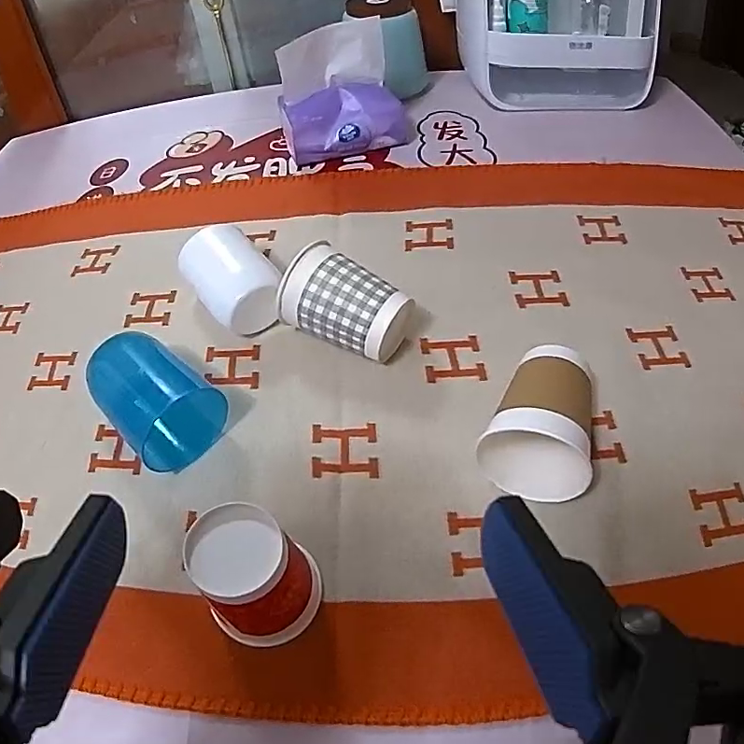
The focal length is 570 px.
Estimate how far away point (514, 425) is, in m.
0.301
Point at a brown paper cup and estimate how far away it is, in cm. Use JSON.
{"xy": [553, 421], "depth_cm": 29.5}
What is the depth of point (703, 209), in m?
0.479
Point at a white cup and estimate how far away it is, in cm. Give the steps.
Pixel: (231, 277)
Edges: (204, 306), (262, 253)
Size in pixels = sqrt((262 - 204)^2 + (306 - 253)^2) = 79 px
Real size ≈ 6.2 cm
Distance = focal length * real size / size in pixels = 570 * 6.2 / 79 = 44.7 cm
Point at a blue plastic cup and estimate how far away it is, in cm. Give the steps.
Pixel: (159, 404)
Edges: (119, 431), (186, 365)
Size in pixels = sqrt((186 - 119)^2 + (431 - 365)^2) = 94 px
Real size ≈ 6.4 cm
Distance = focal length * real size / size in pixels = 570 * 6.4 / 94 = 38.8 cm
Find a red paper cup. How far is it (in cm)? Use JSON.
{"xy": [257, 581], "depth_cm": 25.7}
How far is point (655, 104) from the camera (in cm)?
63.4
